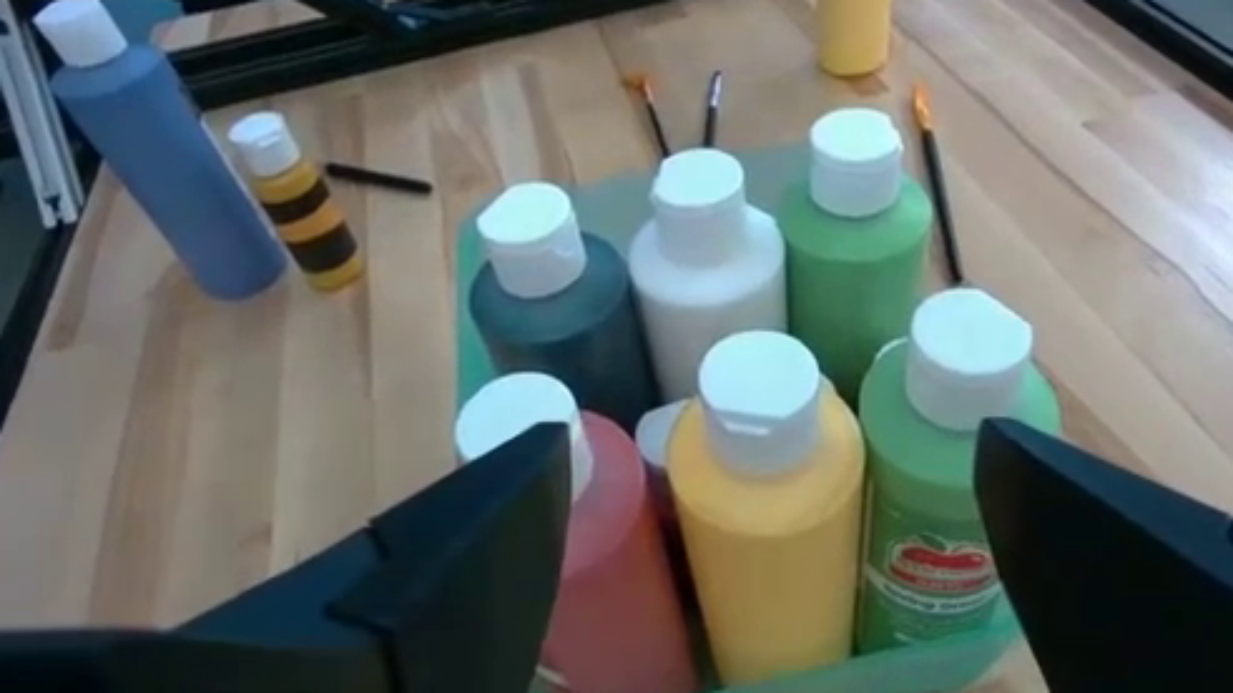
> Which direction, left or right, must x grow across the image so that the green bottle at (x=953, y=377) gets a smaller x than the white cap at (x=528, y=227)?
left
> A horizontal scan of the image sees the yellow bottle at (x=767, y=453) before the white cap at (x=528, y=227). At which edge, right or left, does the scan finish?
left
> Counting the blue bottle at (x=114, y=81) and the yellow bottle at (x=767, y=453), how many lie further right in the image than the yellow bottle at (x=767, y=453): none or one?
none
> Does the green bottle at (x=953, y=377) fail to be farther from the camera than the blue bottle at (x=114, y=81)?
yes
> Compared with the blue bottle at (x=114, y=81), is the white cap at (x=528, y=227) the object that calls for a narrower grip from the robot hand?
yes
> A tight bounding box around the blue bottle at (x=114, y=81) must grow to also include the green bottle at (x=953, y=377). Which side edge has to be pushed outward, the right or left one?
right
